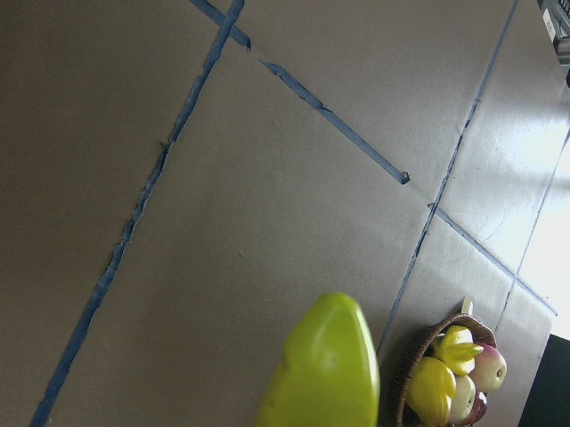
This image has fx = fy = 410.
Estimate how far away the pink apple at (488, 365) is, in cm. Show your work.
True span ≈ 7.1 cm
Edges: (483, 391), (493, 348)
Apparent span = √((493 - 483)² + (391 - 348)²) = 44 px
Distance = focal length · true span / apparent span = 410 · 7.1 / 44 = 66.2 cm
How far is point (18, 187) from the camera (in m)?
0.26
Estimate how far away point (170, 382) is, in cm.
36.1
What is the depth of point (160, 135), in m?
0.31
